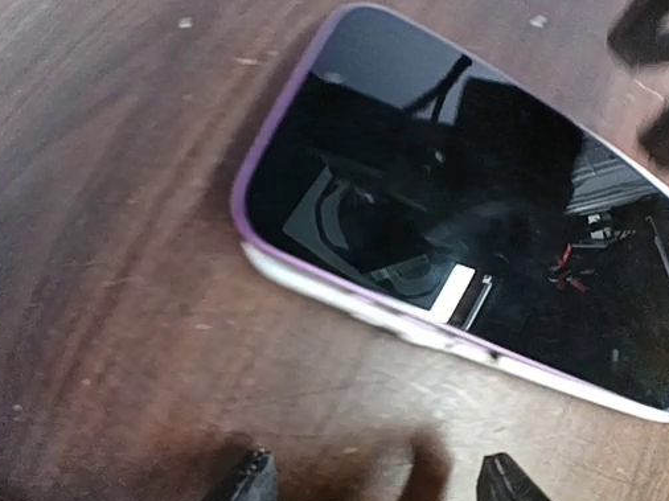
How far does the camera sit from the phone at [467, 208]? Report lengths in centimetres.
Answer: 10.3cm
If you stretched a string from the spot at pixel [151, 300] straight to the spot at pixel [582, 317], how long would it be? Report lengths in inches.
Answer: 4.4in
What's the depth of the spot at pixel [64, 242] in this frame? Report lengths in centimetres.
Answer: 10.1cm
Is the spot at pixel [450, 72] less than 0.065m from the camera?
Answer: no
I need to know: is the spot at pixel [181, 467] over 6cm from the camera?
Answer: yes
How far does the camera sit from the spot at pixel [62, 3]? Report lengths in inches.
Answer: 4.5in
